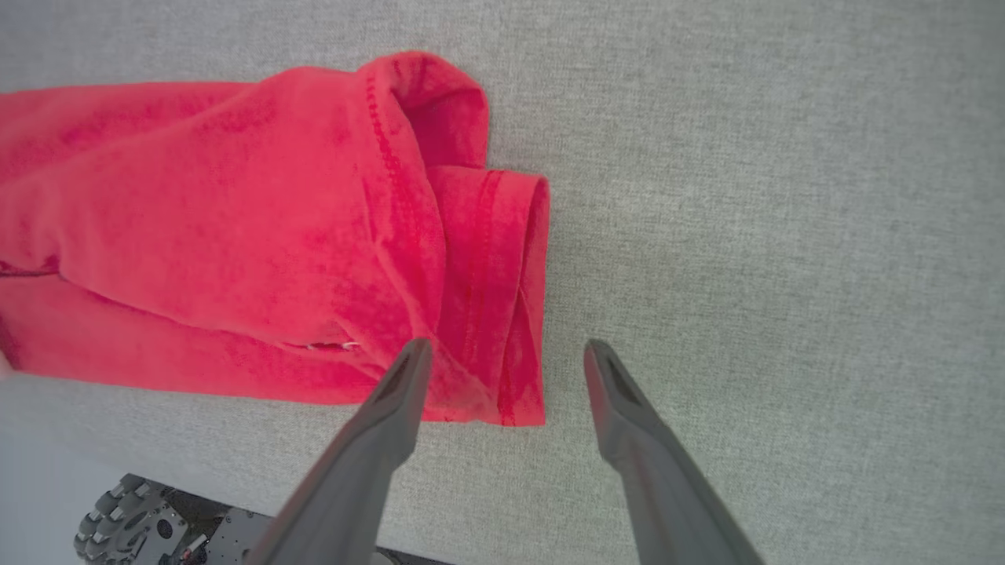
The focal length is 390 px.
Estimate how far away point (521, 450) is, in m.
0.15
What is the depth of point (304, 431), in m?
0.18
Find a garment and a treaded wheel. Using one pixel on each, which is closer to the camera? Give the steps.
Garment: pixel (235, 235), depth: about 13.9 cm
Treaded wheel: pixel (112, 526), depth: about 41.5 cm
Depths: 13.9 < 41.5
Closer: garment
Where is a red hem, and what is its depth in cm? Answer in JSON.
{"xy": [502, 298], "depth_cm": 12.8}
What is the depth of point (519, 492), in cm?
15.8
